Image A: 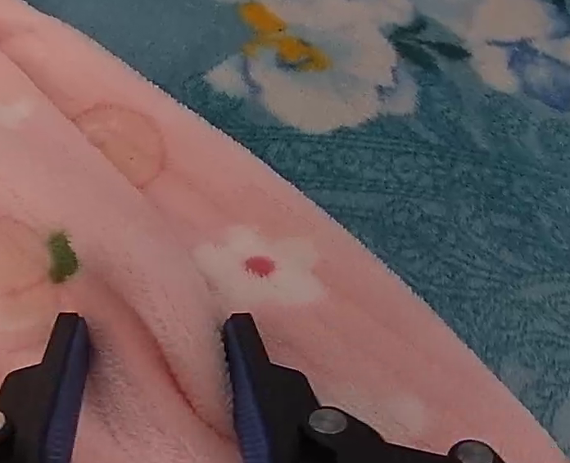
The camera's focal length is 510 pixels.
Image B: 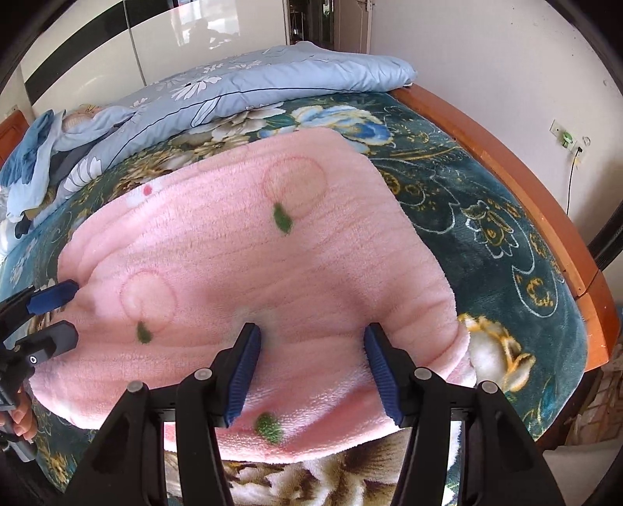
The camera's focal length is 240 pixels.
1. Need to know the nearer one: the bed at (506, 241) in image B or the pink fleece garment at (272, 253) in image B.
the pink fleece garment
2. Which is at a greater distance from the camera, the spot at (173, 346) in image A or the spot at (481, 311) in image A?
the spot at (481, 311) in image A
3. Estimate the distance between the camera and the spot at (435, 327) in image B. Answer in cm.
around 9.8cm
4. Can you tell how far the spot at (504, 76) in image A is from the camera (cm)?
around 19.2cm
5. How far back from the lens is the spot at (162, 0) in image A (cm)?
around 21.3cm
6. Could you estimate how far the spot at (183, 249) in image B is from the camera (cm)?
around 12.6cm
